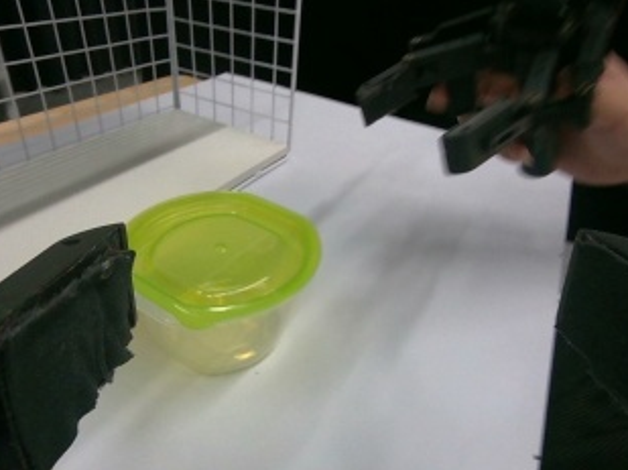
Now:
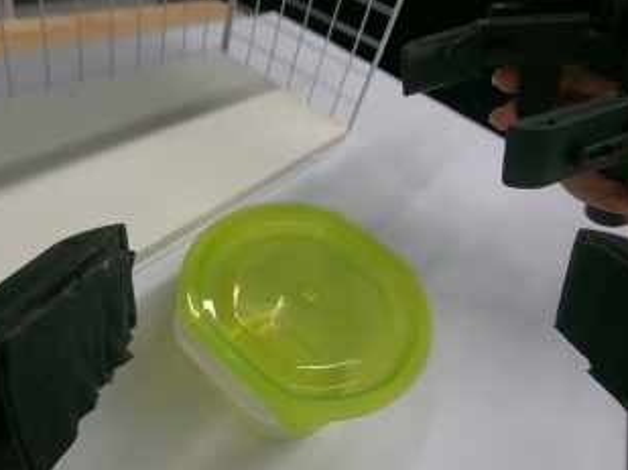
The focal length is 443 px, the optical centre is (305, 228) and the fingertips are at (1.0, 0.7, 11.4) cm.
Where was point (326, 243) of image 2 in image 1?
[239, 216]
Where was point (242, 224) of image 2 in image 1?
[167, 210]
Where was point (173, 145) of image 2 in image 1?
[131, 181]
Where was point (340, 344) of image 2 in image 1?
[254, 275]
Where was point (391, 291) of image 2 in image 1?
[293, 237]
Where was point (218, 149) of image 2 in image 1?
[170, 178]
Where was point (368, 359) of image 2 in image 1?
[275, 275]
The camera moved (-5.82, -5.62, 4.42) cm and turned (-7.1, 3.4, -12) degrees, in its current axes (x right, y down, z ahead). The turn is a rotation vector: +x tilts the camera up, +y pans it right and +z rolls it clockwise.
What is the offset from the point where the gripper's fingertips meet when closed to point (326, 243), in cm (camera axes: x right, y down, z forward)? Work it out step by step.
Same point in image 1: (239, 216)
Lens distortion: small
Without the rotation = (239, 216) rotated by (7.1, -3.4, 12) degrees = (221, 144)
Disparity in x = 221 - 326 = -105 px
Pixels from centre = 221 - 305 = -84 px
Depth = (focal length × move right - pixels from centre × move ahead) / disparity = (443 × (-5.82) - (-84) × 4.42) / (-105) = (-2578.26 - (-371.28)) / (-105) = -2206.98 / (-105) = 21.0 cm
Right of the camera = (x - centre x) × depth / focal length = (326 - 305) × 21.0 / 443 = 1.0 cm
Down from the camera = (y - centre y) × depth / focal length = (243 - 228) × 21.0 / 443 = 0.7 cm
Offset = (right, down, depth) - fingertips = (1.0, 0.7, 21.0) - (1.0, 0.7, 11.4) = (0.0, 0.0, 9.6) cm
If I closed now, would that point be between the fingertips? no
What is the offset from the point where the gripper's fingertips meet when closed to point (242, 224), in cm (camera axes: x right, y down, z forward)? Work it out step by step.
Same point in image 1: (167, 210)
Lens distortion: small
Without the rotation = (167, 210) rotated by (7.1, -3.4, 12) degrees = (148, 121)
Disparity in y = 121 - 224 = -103 px
Pixels from centre = 121 - 228 = -107 px
Depth = (focal length × move down - pixels from centre × move ahead) / disparity = (443 × (-5.62) - (-107) × 4.42) / (-103) = (-2489.66 - (-472.94)) / (-103) = -2016.72 / (-103) = 19.6 cm
Right of the camera = (x - centre x) × depth / focal length = (242 - 305) × 19.6 / 443 = -2.8 cm
Down from the camera = (y - centre y) × depth / focal length = (224 - 228) × 19.6 / 443 = -0.2 cm
Offset = (right, down, depth) - fingertips = (-2.8, -0.2, 19.6) - (1.0, 0.7, 11.4) = (-3.8, -0.9, 8.2) cm
If I closed now, would that point be between the fingertips? no
